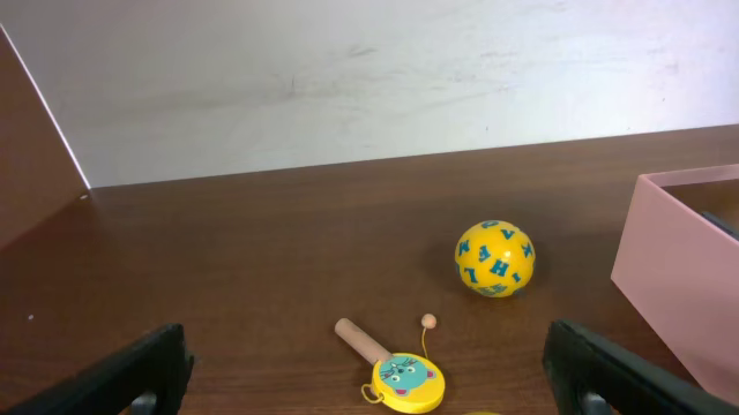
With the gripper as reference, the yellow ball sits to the right.
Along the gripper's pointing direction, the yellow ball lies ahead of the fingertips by 7.7 inches.
